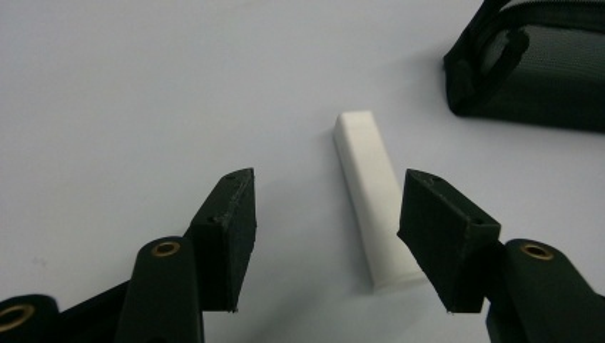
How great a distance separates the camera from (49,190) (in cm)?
15.6

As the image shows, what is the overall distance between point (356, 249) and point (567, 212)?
0.407 ft

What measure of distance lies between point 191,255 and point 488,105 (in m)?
0.189

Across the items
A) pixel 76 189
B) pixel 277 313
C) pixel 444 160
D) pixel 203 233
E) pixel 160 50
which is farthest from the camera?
pixel 160 50

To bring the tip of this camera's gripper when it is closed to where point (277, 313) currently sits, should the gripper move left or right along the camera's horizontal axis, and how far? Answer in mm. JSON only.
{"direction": "left", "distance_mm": 21}

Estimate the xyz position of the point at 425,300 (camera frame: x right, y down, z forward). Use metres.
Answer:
(0.057, 0.060, 0.143)

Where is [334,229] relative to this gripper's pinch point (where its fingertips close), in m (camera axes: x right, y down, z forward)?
(0.007, 0.022, 0.044)

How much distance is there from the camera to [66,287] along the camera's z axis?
0.135 meters

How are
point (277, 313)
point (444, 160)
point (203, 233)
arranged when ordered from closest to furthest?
point (203, 233) < point (277, 313) < point (444, 160)

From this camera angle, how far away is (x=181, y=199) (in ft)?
0.521

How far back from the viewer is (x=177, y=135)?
0.177m

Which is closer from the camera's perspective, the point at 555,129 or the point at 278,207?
the point at 278,207

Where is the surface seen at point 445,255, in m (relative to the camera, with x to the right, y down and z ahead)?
(0.036, 0.021, 0.077)

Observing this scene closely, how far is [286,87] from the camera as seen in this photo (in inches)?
7.92

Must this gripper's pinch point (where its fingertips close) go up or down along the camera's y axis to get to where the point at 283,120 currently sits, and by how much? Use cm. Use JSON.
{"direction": "up", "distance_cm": 3.8}

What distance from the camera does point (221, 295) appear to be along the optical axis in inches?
2.84

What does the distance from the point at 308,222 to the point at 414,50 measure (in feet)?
0.515

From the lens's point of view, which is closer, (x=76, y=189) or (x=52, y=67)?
(x=76, y=189)

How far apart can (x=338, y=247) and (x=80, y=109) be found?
169 mm

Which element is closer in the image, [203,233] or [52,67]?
[203,233]

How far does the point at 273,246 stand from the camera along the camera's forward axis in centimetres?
15.1

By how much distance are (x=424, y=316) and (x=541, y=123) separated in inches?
5.77

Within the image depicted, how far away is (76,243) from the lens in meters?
0.144

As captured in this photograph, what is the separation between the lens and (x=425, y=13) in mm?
255

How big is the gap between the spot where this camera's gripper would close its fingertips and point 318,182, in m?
0.056

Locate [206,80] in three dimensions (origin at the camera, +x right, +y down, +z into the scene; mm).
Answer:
(-62, -59, 199)

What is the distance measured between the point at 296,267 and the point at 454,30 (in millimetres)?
224
